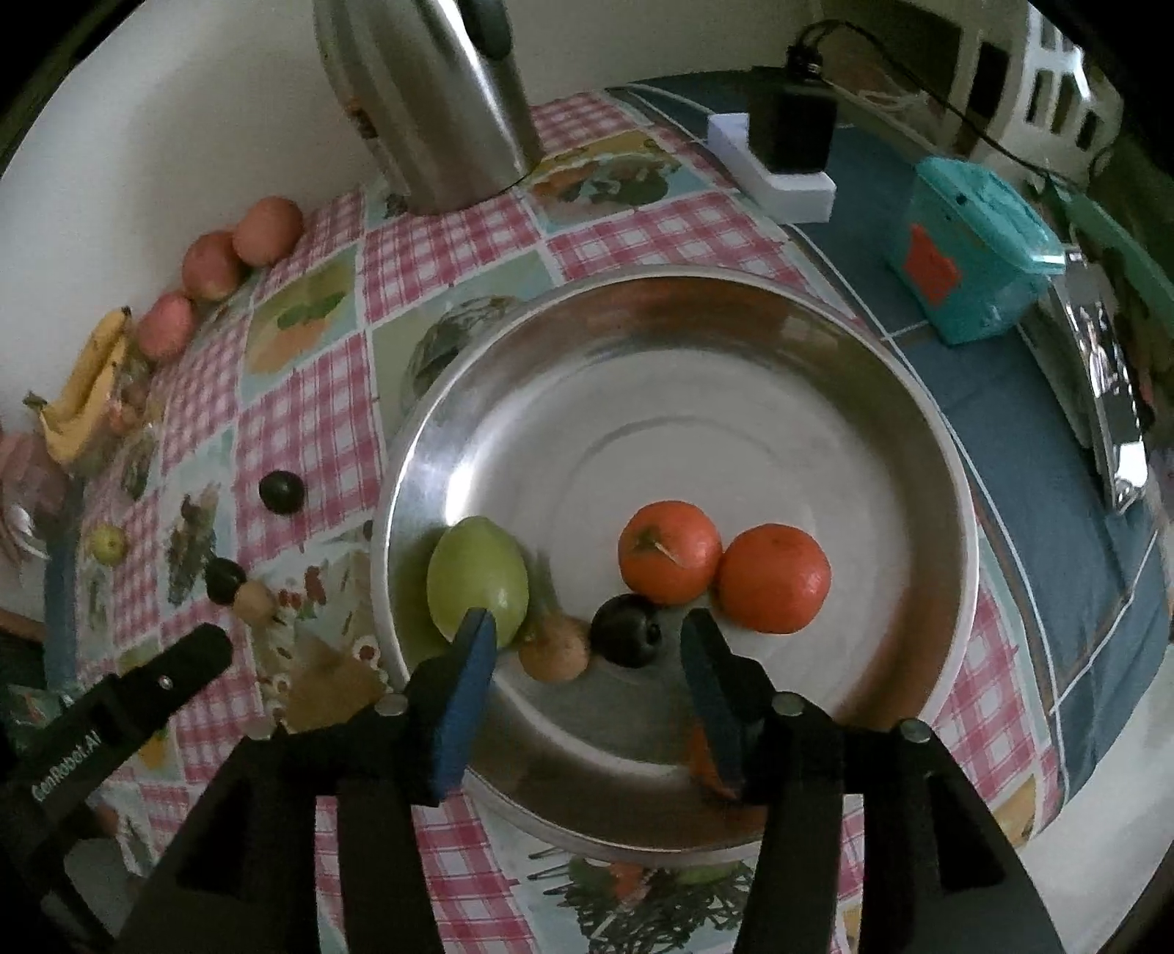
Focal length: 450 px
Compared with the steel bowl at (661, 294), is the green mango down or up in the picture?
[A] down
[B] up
[A]
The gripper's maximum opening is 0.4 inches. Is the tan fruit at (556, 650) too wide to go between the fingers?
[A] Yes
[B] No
[A]
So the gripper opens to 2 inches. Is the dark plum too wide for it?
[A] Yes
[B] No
[B]
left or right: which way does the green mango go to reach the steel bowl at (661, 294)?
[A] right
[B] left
[A]
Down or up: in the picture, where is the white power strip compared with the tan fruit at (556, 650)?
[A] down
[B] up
[B]
